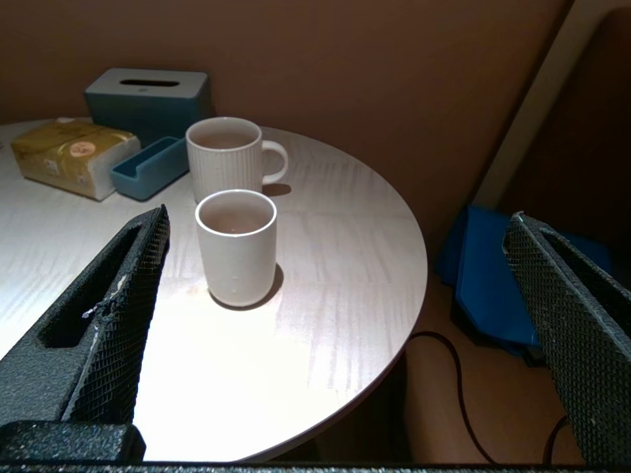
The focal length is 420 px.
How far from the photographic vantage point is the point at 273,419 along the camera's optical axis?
33.5 centimetres

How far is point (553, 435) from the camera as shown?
2.120 feet

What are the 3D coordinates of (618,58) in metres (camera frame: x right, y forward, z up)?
(0.450, 0.623, 0.266)

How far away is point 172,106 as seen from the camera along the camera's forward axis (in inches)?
23.61

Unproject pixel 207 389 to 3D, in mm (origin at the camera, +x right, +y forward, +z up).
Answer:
(-91, 352, -130)

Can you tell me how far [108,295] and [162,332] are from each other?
33.7 centimetres

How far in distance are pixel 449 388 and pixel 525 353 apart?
0.153m

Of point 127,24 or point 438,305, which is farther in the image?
point 438,305

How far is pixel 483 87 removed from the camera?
0.715m

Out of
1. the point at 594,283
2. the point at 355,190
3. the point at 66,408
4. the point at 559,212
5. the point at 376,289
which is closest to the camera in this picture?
the point at 66,408

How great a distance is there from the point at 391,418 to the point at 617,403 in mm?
825

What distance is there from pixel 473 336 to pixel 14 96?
0.914 metres

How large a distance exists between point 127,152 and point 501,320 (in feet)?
2.134

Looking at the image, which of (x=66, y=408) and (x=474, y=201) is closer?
(x=66, y=408)

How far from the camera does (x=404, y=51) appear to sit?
673 mm

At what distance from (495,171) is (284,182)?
1.420 feet

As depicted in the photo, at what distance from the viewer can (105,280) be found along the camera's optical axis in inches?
3.49

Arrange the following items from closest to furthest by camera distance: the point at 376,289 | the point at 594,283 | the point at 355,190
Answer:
the point at 594,283 → the point at 376,289 → the point at 355,190

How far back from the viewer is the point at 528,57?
68.3 cm

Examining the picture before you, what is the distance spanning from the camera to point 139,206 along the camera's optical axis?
54.2 centimetres

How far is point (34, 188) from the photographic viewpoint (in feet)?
1.816

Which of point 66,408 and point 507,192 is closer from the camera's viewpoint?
point 66,408

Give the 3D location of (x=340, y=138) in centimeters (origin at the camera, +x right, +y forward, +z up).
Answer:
(4.7, 77.8, 18.0)
